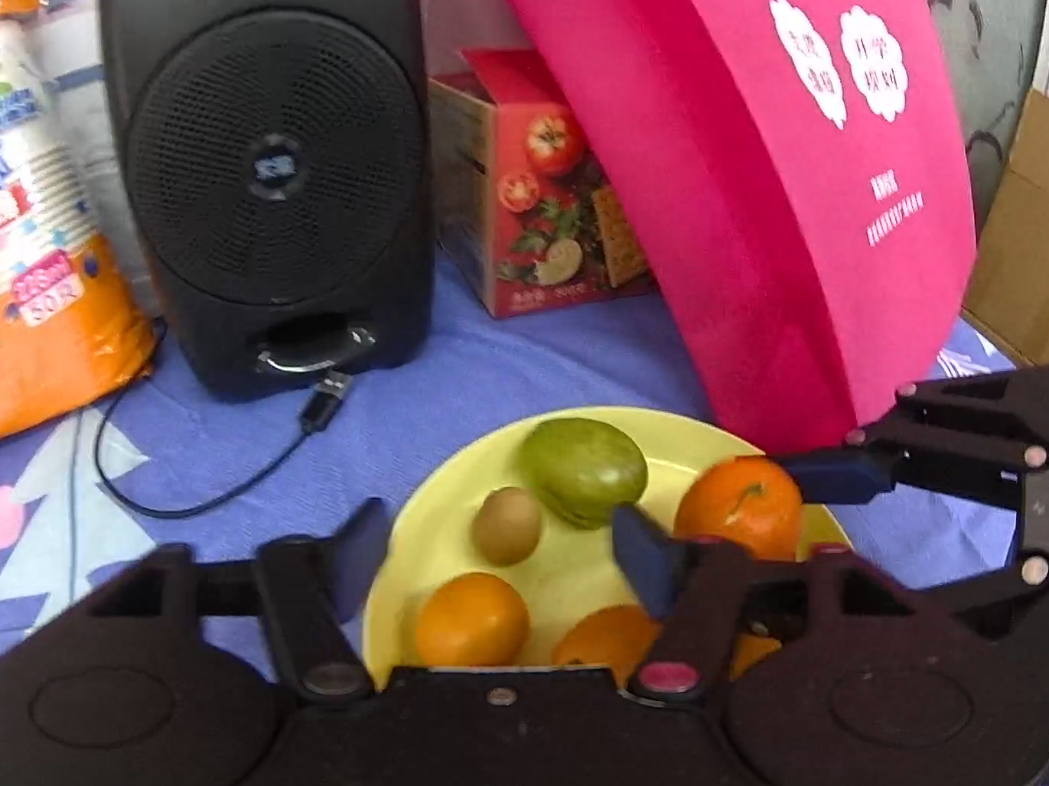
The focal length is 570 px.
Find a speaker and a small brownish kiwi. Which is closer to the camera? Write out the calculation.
Speaker: at (262, 26), depth: about 15.8 cm
Small brownish kiwi: at (505, 530), depth: about 18.6 cm
Compare the depths: 15.8 < 18.6
Closer: speaker
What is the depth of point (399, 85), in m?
0.192
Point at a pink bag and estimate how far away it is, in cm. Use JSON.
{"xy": [738, 43], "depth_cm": 17.5}
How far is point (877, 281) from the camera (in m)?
0.225
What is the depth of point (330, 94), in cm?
18.3
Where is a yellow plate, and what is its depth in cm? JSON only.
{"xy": [573, 575], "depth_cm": 19.4}
